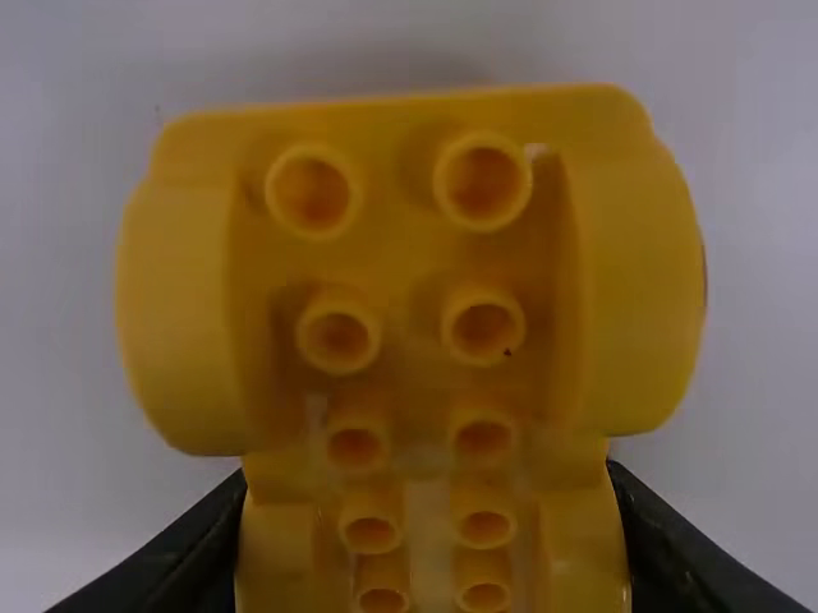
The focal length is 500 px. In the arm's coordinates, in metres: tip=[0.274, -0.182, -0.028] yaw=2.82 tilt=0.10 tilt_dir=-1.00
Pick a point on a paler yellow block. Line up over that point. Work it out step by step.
Paler yellow block: pixel (410, 303)
Spot straight below the gripper: (422, 492)
Error right in the picture ≈ 0.001 m
Error up in the picture ≈ 0.046 m
Picture right, in the arm's axes = (cos(yaw), sin(yaw)) = (cos(2.82), sin(2.82)) = (-0.949, 0.316)
Picture up, in the arm's axes = (-sin(yaw), cos(yaw)) = (-0.316, -0.949)
Move = error right * picture right + error up * picture up = 0.001 * (-0.949, 0.316) + 0.046 * (-0.316, -0.949) = (-0.015, -0.043) m
New position = tip + move = (0.274, -0.182) + (-0.015, -0.043) = (0.259, -0.225) m
Distance to move = sqrt((-0.015)^2 + (-0.043)^2) = 0.046 m
Already lined up (within 0.02 m)? 0.046 >= 0.02, so no
